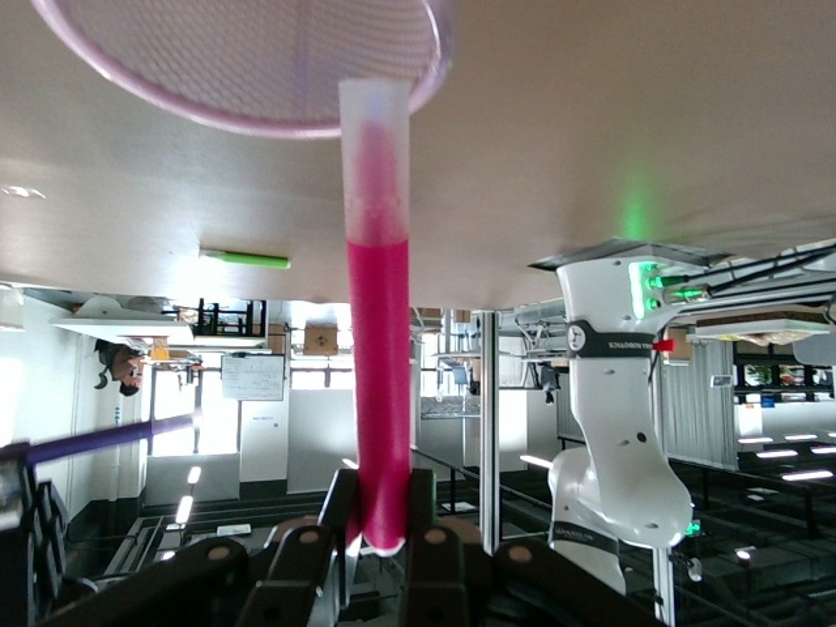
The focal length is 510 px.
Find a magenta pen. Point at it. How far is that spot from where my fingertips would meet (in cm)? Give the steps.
Where the fingertips would meet: pixel (388, 499), depth ≈ 16.4 cm
Magenta pen: pixel (380, 312), depth ≈ 11.6 cm
Ahead = object depth − fingertip depth = 11.6 − 16.4 = -4.8 cm
Right of the fingertips ≈ 0.2 cm
Down from the fingertips ≈ -6.0 cm
Total distance = √(ahead² + right² + down²) = √((-4.8)² + 0.2² + (-6.0)²) = 7.7 cm
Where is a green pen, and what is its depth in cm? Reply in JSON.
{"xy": [246, 257], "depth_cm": 73.4}
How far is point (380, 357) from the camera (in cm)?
12.0
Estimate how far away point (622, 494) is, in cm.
61.7
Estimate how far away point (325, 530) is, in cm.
12.1
